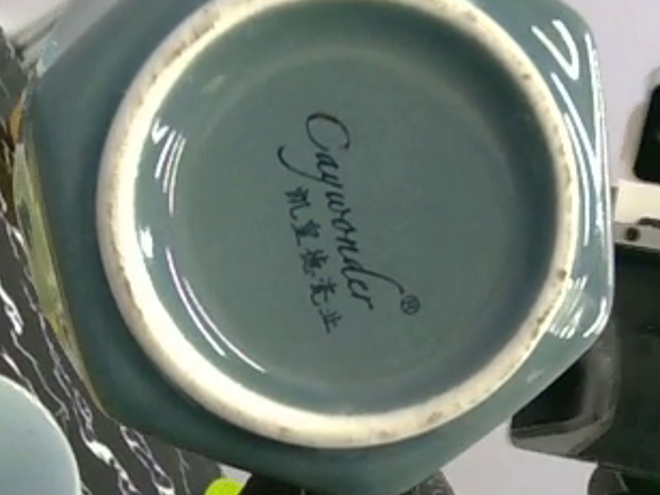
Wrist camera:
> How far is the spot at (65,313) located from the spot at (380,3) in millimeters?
43 millimetres
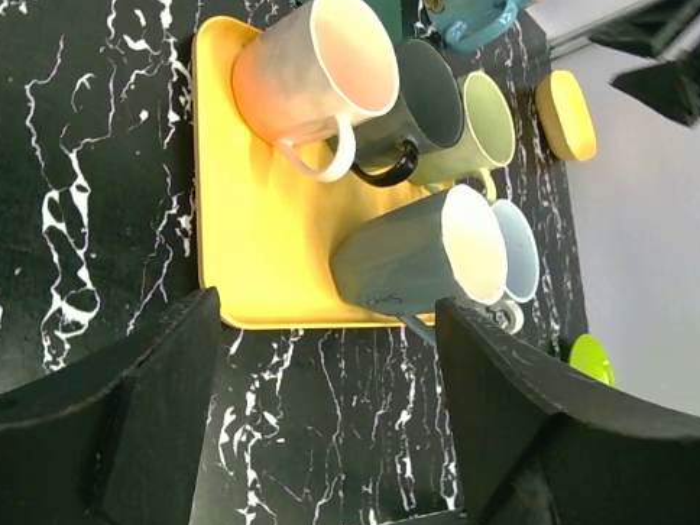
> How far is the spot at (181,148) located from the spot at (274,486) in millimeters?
225 millimetres
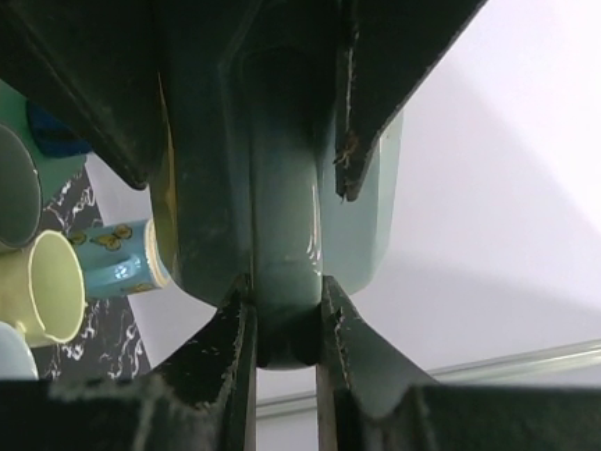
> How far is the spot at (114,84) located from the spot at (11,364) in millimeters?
295 millimetres
